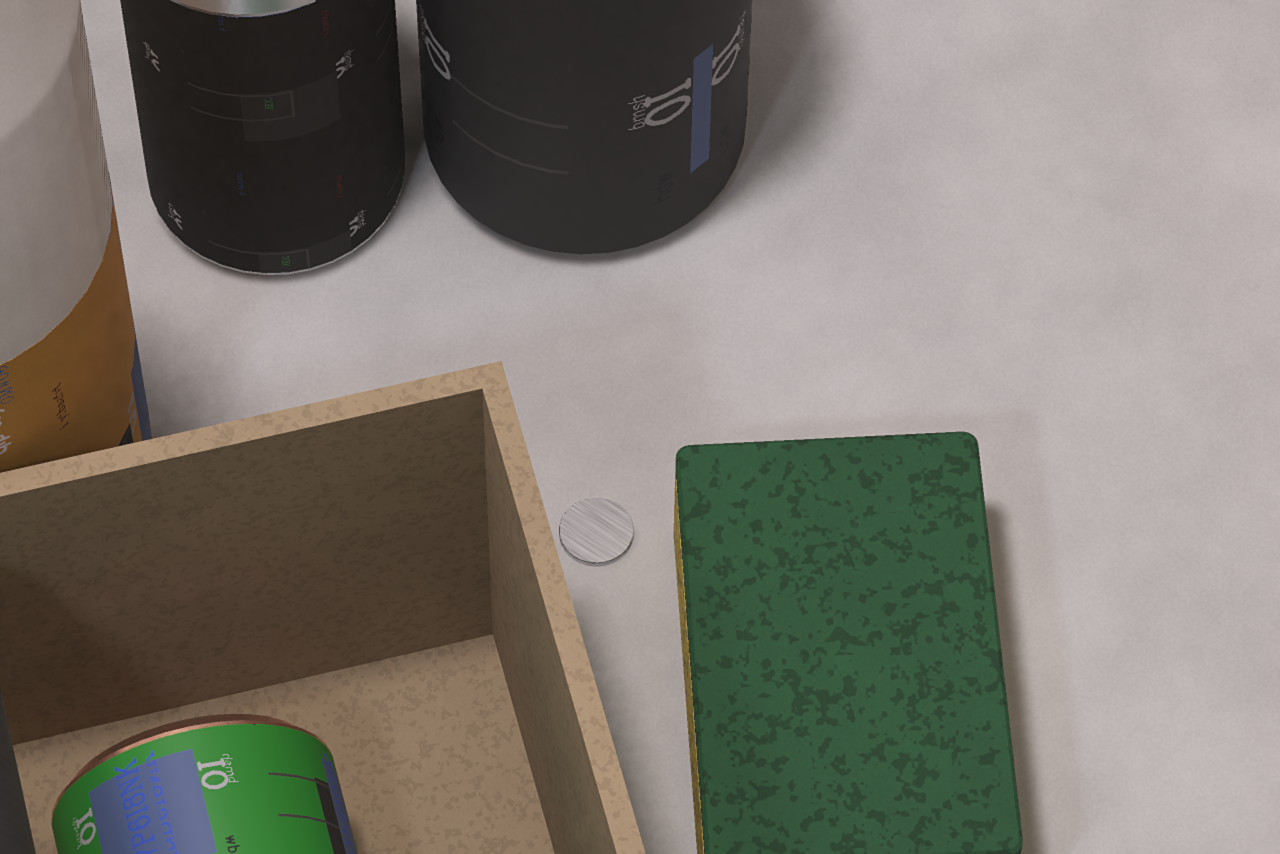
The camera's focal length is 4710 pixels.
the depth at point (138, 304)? 1.189 meters
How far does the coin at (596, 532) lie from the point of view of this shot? 1.155 meters
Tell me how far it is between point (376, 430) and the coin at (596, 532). 0.125 meters
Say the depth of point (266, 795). 1.048 meters
